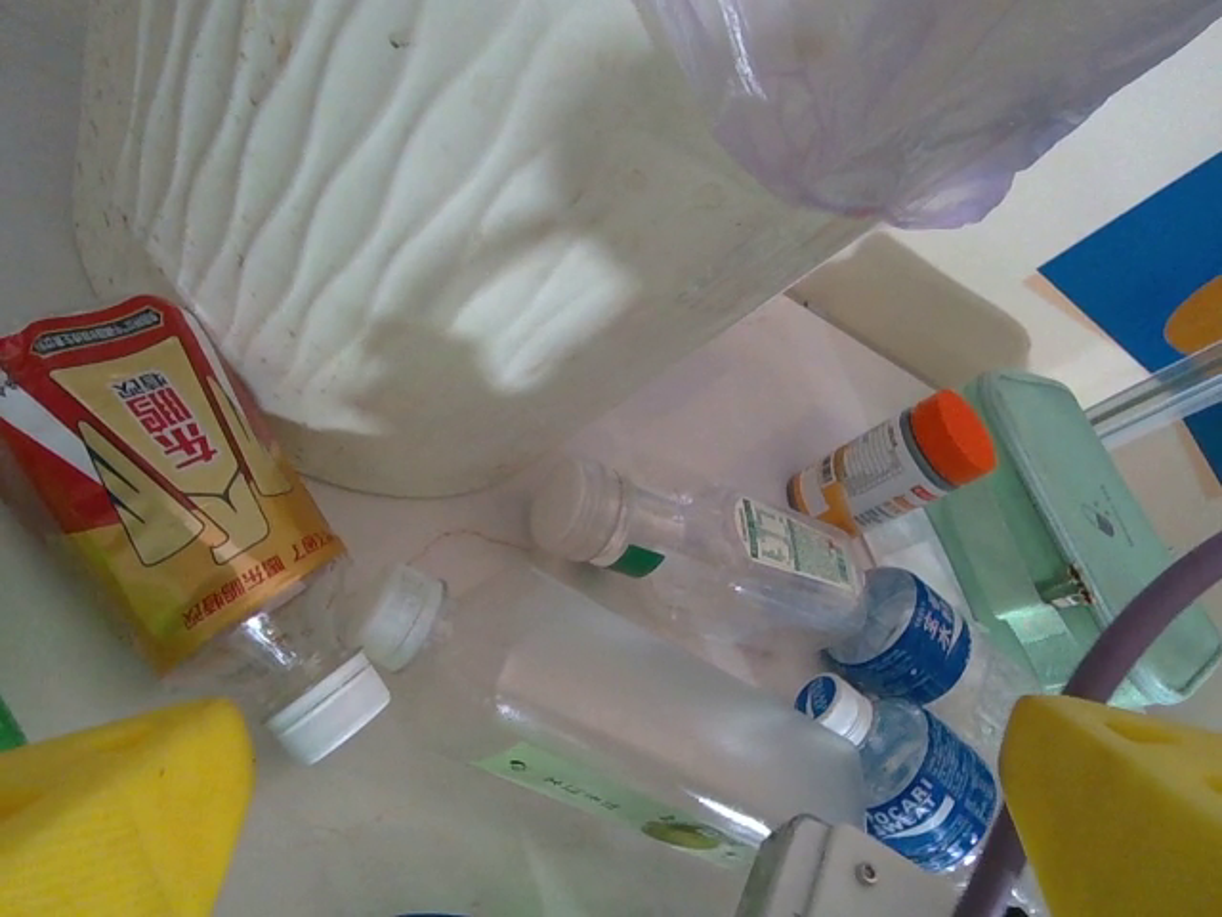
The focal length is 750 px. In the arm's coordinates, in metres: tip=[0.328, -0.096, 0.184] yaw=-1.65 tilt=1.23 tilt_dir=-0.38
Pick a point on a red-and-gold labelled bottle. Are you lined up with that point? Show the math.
Red-and-gold labelled bottle: at (172, 478)
Spot straight below the gripper: (225, 900)
Error right in the image: about -0.054 m
Error up in the image: about 0.081 m
Image right, in the arm's axes = (cos(yaw), sin(yaw)) = (cos(-1.65), sin(-1.65)) = (-0.079, -0.997)
Image up, in the arm's axes = (-sin(yaw), cos(yaw)) = (0.997, -0.079)
Move = error right * image right + error up * image up = -0.054 * (-0.079, -0.997) + 0.081 * (0.997, -0.079) = (0.085, 0.047) m
Goal = tip + move = (0.328, -0.096) + (0.085, 0.047) = (0.413, -0.049) m
Distance to move = sqrt(0.085^2 + 0.047^2) = 0.097 m
Lined up (within 0.02 m)? 0.097 >= 0.02, so no
